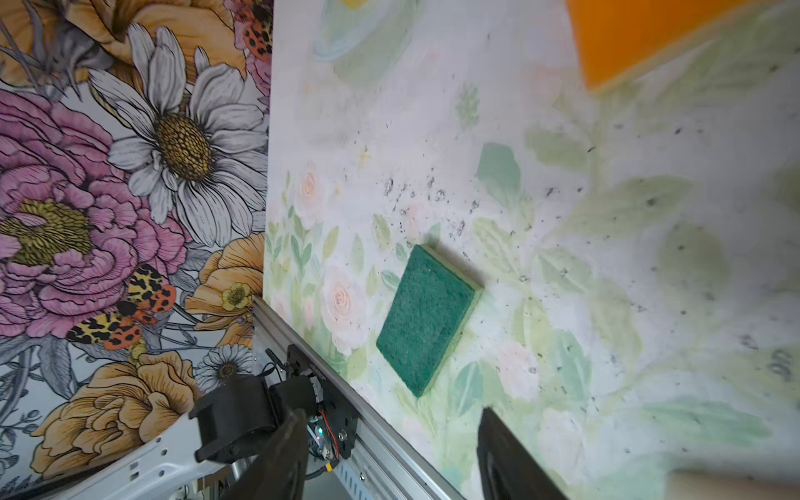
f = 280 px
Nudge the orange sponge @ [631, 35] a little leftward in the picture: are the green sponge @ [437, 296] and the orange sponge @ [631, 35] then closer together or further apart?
Closer together
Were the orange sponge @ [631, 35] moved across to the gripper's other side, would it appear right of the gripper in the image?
No
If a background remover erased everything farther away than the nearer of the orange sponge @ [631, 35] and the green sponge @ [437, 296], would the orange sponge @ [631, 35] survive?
Yes
